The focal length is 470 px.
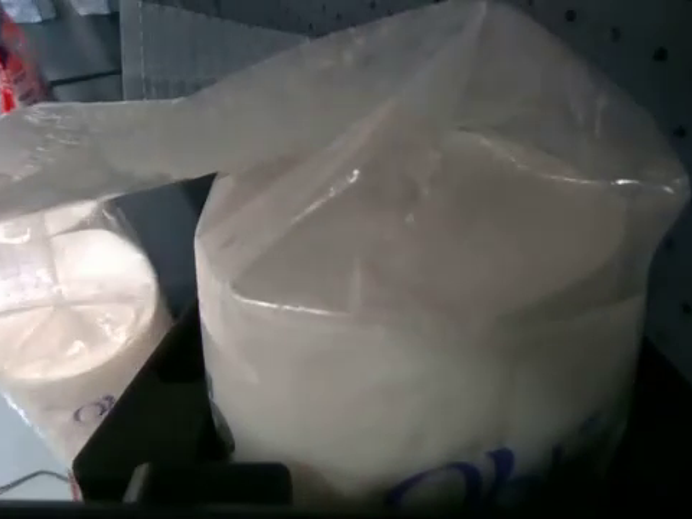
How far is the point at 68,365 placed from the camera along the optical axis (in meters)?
0.189

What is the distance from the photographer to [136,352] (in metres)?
0.195

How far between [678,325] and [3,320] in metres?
0.326

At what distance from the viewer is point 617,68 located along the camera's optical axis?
0.255 m

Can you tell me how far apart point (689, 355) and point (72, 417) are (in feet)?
0.991

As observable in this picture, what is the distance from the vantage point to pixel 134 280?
8.36 inches

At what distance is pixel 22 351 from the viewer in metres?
0.192

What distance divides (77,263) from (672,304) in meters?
0.302

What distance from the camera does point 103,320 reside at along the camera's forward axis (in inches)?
7.79

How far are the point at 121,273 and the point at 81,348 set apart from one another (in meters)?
0.037

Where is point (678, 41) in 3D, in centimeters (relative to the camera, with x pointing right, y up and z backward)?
(16.3, 10.7, -23.0)

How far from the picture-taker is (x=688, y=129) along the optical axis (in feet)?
0.767

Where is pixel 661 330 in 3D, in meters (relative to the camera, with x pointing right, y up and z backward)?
(0.176, -0.040, -0.263)

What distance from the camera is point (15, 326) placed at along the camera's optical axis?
0.196 metres
